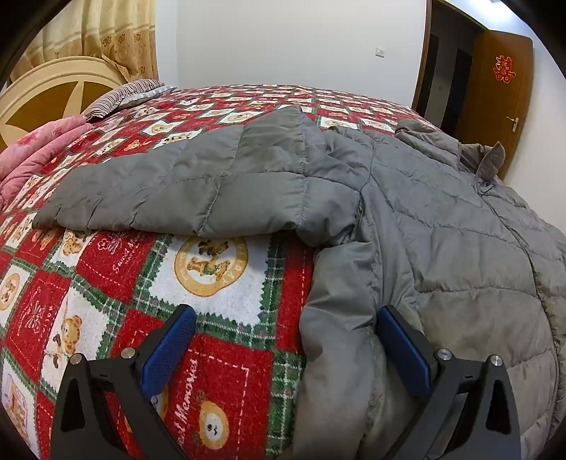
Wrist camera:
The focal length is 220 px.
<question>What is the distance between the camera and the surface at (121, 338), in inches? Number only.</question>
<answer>3.4</answer>
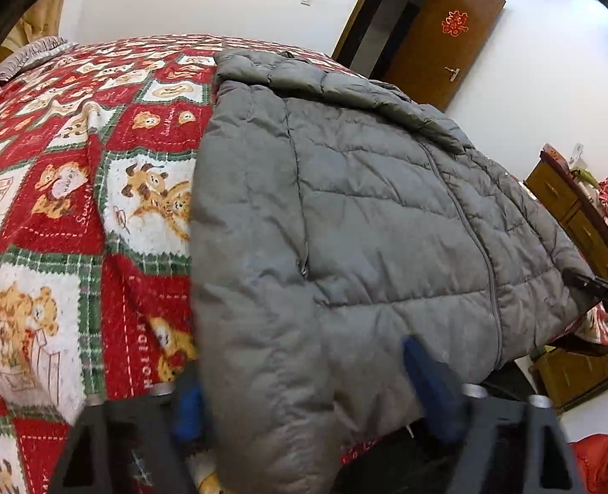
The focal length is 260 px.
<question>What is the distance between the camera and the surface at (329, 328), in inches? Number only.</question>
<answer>4.4</answer>
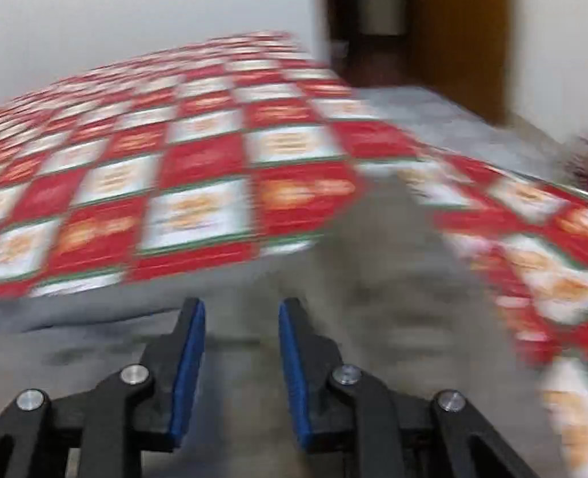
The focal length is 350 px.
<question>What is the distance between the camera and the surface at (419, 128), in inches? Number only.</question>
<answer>64.8</answer>
